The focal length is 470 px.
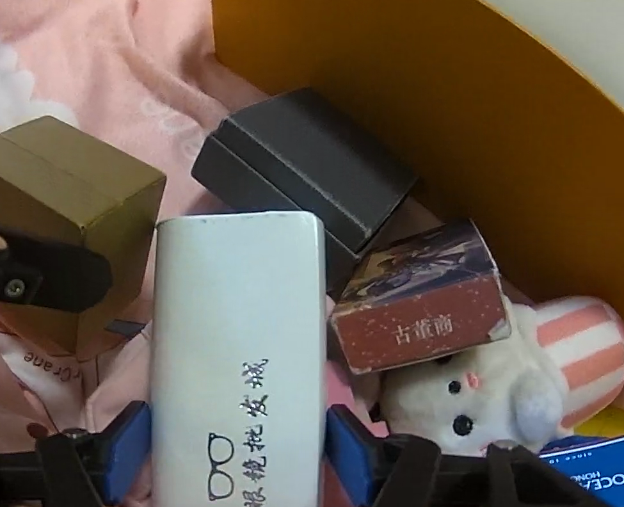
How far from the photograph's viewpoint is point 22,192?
0.387ft

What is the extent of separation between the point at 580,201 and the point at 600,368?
0.064 meters

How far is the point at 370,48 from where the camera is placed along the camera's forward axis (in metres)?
0.180

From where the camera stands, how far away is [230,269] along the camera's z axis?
12.6cm

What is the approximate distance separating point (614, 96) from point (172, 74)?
1.029 ft

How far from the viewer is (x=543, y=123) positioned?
151 millimetres

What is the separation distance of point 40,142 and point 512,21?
0.519 ft

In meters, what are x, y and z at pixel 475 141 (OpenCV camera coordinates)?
(0.066, -0.045, 0.180)

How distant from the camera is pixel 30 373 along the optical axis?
0.519 feet

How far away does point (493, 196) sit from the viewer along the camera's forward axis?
19.5cm

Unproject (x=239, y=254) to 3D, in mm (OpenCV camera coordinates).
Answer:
(-20, 0, 128)

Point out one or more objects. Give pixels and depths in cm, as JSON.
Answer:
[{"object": "glossy blue tag", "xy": [607, 484], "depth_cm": 11.8}, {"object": "red printed carton", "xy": [424, 324], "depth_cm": 14.9}, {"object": "fluffy white plush toy", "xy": [479, 401], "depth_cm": 15.9}]

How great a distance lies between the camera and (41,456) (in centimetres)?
7.2

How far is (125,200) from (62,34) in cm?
15.1

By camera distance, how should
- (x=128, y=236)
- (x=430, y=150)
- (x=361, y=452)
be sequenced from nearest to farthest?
(x=361, y=452) → (x=128, y=236) → (x=430, y=150)

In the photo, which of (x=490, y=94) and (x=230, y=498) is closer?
(x=230, y=498)

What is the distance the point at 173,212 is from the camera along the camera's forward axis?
205 mm

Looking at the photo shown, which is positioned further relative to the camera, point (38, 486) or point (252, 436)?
point (252, 436)
